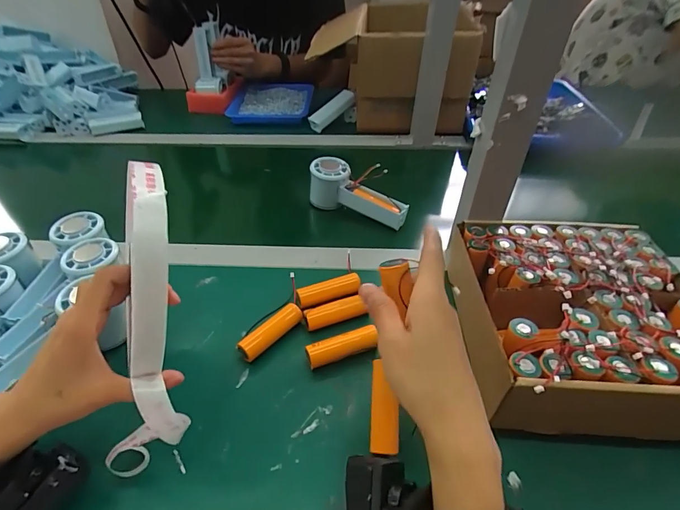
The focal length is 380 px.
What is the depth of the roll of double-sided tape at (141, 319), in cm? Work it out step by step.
Edges: (155, 162), (132, 476)
Physical size ≈ 20.9 cm
Size in pixels = √((155 − 132)² + (476 − 162)²) = 315 px
Distance from the camera = focal length × physical size ÷ size in pixels = 380 × 20.9 ÷ 315 = 25.2 cm
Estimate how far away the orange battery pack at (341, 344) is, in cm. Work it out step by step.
Edges: (308, 358), (377, 334)
Physical size ≈ 7.1 cm
Size in pixels = √((377 − 308)² + (358 − 334)²) = 73 px
Distance from the camera = focal length × physical size ÷ size in pixels = 380 × 7.1 ÷ 73 = 37.0 cm
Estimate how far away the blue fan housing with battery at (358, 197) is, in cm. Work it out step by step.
Edges: (309, 178), (408, 205)
Physical size ≈ 15.0 cm
Size in pixels = √((408 − 309)² + (205 − 178)²) = 103 px
Distance from the camera = focal length × physical size ÷ size in pixels = 380 × 15.0 ÷ 103 = 55.3 cm
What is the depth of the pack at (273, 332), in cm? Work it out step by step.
Edges: (242, 354), (298, 307)
Physical size ≈ 7.4 cm
Size in pixels = √((298 − 242)² + (354 − 307)²) = 73 px
Distance from the camera = focal length × physical size ÷ size in pixels = 380 × 7.4 ÷ 73 = 38.5 cm
